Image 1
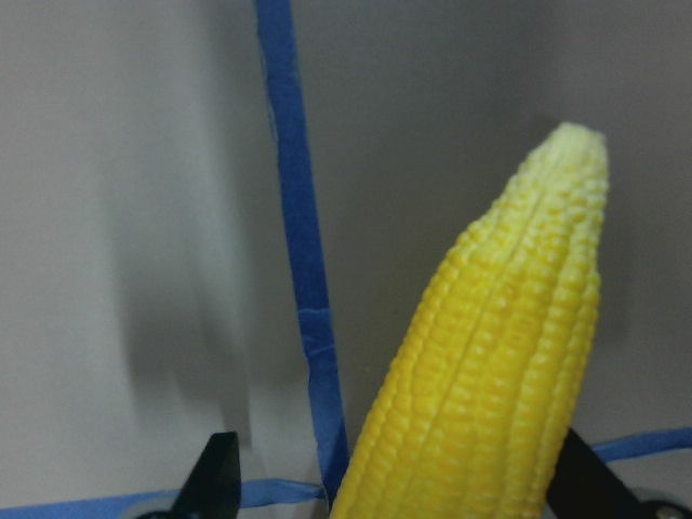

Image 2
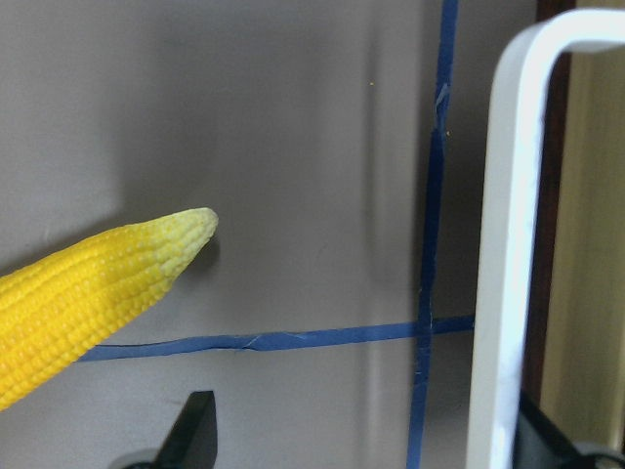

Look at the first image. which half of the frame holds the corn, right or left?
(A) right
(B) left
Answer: A
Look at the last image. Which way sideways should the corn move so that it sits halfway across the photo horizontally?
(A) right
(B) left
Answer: A
